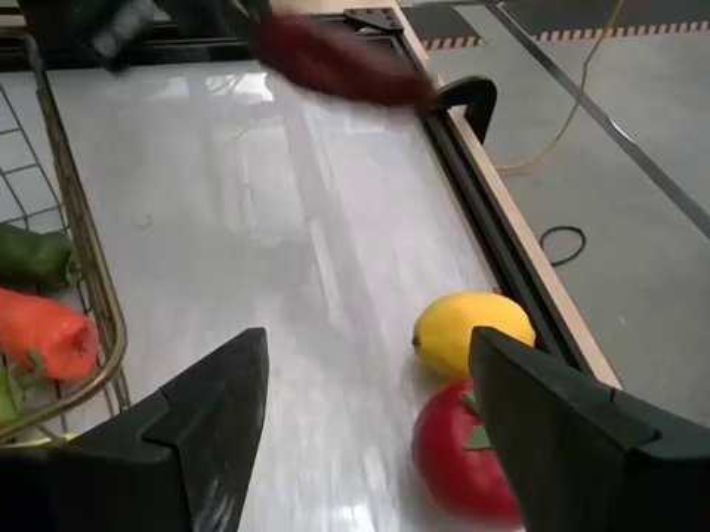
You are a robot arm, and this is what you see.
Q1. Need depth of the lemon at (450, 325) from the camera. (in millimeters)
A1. 263

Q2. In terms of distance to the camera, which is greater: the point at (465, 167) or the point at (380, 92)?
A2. point at (465, 167)

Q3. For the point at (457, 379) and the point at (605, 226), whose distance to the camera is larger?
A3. point at (605, 226)

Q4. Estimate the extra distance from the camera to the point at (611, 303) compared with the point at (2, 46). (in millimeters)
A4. 955

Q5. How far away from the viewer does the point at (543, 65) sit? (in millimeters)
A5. 2397

